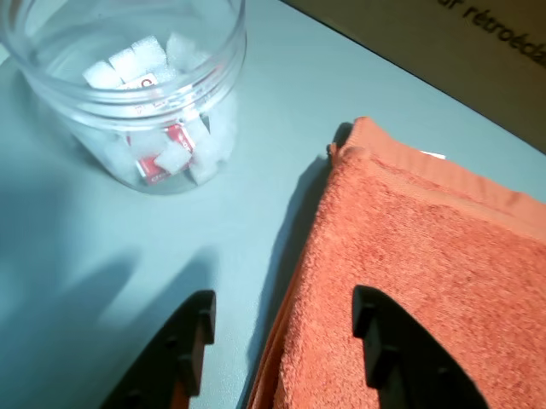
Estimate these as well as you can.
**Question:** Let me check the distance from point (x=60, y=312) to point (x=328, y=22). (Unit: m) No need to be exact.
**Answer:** ~0.20 m

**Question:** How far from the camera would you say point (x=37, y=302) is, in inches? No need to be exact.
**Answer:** Roughly 8 in.

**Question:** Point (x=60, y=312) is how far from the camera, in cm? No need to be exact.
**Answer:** Roughly 21 cm.

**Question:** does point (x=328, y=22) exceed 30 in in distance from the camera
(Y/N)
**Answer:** N

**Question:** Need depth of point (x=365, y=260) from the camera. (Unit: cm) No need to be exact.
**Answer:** The camera is 24 cm from point (x=365, y=260).

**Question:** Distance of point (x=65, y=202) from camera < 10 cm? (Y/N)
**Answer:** N

